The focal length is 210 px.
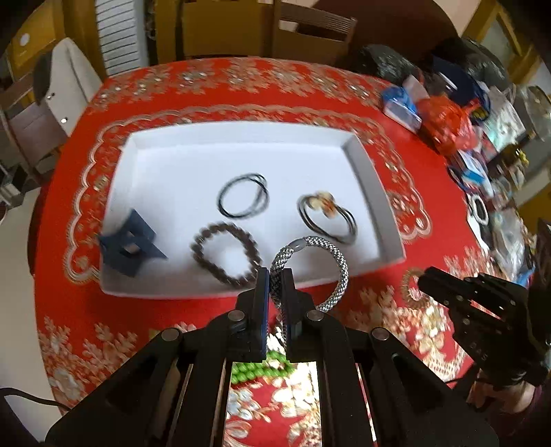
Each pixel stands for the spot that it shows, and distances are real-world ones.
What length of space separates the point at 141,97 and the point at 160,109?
0.081 m

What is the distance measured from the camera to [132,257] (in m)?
0.175

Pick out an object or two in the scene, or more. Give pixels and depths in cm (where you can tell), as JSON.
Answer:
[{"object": "white tray", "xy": [365, 165], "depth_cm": 28.7}, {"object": "brown bead bracelet", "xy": [224, 254]}, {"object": "shell charm", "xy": [326, 204], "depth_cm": 25.9}, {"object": "silver braided bracelet", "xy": [339, 272]}, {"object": "blue clip", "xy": [129, 248]}]

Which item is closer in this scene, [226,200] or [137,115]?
[226,200]

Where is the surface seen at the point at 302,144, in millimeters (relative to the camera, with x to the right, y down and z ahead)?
(46, -123, 307)

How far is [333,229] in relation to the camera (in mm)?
253

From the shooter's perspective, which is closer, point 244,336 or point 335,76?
point 244,336

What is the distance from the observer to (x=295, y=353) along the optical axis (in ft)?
0.217

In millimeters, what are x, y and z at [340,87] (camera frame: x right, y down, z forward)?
(170, -350, 436)

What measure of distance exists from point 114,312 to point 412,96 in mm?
716

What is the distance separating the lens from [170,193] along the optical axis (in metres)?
0.231

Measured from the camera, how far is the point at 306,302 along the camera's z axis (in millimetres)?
93

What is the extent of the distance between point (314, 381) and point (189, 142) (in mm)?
336

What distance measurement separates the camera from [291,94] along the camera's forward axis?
14.54 inches

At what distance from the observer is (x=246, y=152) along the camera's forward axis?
0.278 metres

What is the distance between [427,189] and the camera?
34.3cm

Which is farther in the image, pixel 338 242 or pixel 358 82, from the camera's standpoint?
pixel 358 82

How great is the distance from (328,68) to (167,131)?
0.513m
